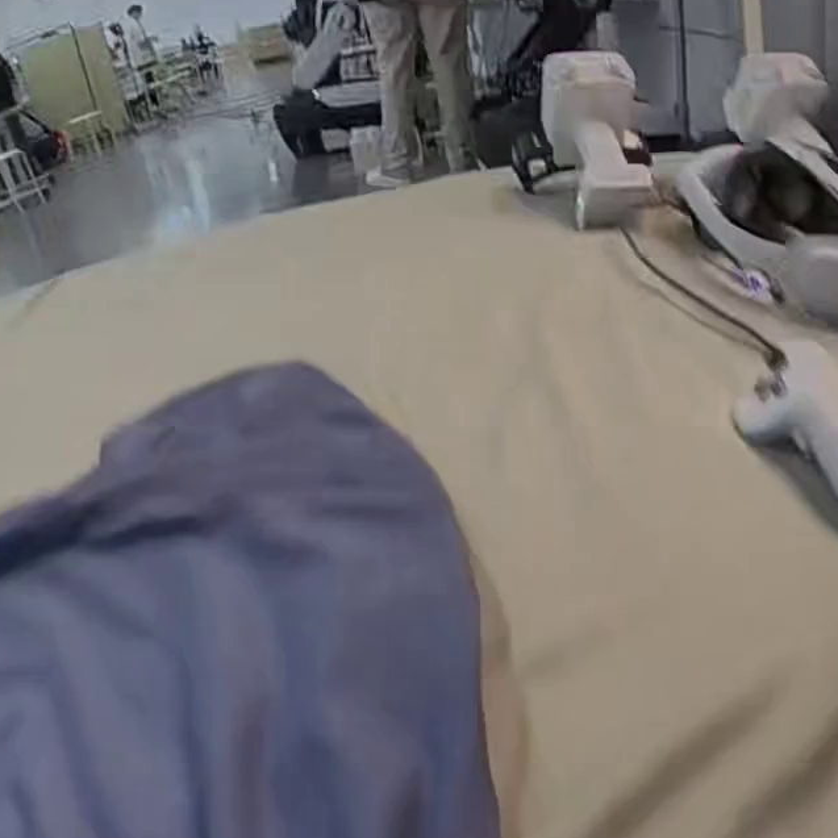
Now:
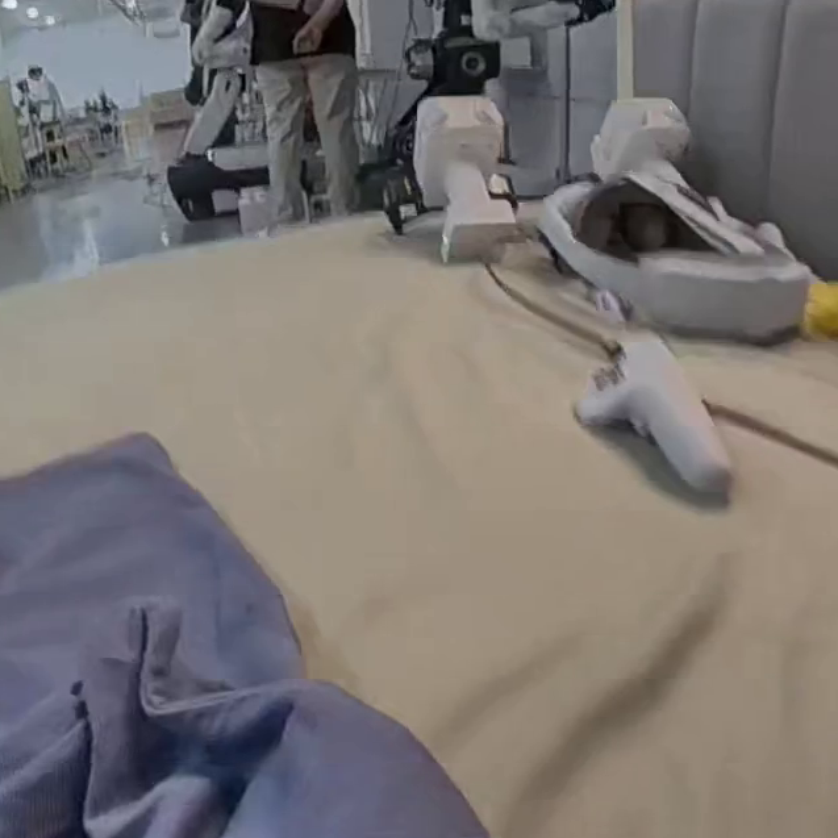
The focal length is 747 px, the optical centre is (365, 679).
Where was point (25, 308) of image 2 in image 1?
[145, 277]
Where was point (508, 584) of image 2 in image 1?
[676, 634]
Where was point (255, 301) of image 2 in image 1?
[388, 274]
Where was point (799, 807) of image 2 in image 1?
out of view
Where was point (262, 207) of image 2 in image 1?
[374, 146]
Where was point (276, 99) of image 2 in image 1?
[386, 36]
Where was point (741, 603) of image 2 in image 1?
out of view
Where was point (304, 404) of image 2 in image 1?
[453, 404]
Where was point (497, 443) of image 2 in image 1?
[658, 459]
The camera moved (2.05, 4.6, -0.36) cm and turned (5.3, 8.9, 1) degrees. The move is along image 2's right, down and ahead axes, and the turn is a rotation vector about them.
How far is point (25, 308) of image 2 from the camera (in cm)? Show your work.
Match in image 1: (145, 277)
Lens distortion: too large to triangulate
Depth ≈ 71.5 cm
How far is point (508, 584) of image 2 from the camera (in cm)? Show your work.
Match in image 1: (676, 634)
Lens distortion: too large to triangulate
Depth ≈ 30.2 cm
